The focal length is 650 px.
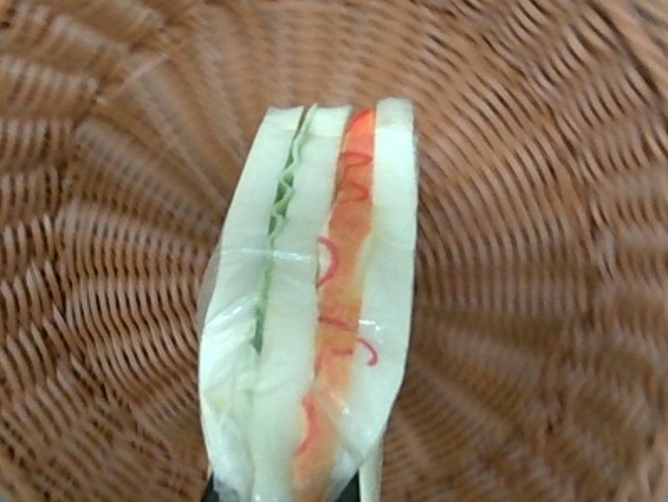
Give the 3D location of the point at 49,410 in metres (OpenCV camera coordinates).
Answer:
(-0.118, 0.066, 0.268)

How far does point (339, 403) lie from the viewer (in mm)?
136

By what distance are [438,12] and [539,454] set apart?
17.6cm

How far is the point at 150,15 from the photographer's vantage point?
0.792 ft

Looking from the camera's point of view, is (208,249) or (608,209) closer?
(608,209)

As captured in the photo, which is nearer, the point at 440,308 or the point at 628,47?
the point at 628,47

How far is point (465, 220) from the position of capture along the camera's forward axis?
9.88 inches

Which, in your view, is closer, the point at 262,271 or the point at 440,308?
the point at 262,271

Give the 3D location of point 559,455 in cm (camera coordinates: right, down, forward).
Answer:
(8.9, 8.1, 25.2)

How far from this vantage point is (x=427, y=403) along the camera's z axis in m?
0.271

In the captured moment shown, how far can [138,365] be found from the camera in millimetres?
280

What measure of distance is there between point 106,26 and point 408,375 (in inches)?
6.97

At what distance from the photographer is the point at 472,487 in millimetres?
270

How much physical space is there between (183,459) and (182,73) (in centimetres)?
16.6

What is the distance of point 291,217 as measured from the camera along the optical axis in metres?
0.159

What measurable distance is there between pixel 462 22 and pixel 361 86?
43 millimetres

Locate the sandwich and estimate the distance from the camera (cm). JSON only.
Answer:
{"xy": [311, 348], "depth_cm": 14.1}

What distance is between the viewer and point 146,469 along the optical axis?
0.933ft
